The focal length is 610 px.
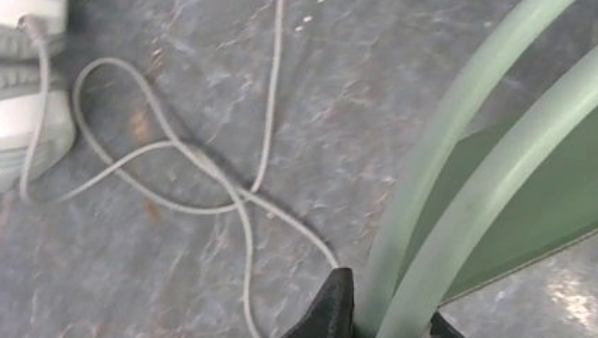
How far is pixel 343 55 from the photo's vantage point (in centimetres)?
35.6

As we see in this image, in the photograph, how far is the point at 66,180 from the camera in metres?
0.443

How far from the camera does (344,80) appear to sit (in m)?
0.358

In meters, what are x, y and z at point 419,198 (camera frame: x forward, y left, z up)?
(0.095, -0.019, -0.005)

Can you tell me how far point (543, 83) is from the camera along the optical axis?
317 millimetres

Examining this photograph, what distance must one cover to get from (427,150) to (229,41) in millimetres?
301

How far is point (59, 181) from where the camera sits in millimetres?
445

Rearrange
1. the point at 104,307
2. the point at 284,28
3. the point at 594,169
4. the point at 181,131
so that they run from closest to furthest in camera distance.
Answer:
1. the point at 594,169
2. the point at 284,28
3. the point at 181,131
4. the point at 104,307

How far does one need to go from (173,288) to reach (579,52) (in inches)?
11.73

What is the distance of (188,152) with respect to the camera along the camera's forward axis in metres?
0.384

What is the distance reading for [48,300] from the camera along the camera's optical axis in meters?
0.467

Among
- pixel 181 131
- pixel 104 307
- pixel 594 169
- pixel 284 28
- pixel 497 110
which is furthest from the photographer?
pixel 104 307

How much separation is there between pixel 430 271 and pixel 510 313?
287 mm

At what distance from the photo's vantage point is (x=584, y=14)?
0.998 feet

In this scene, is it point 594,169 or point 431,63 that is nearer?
point 594,169

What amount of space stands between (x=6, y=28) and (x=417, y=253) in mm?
313

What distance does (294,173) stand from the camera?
14.94 inches

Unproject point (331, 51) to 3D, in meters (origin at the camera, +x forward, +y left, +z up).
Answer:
(0.358, -0.020, 0.068)

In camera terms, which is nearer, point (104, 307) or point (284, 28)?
point (284, 28)

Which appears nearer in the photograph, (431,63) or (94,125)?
(431,63)

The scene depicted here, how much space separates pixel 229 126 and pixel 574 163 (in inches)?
12.02

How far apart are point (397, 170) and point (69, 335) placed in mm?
280

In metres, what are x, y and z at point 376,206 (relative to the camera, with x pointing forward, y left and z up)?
(0.363, -0.048, -0.023)
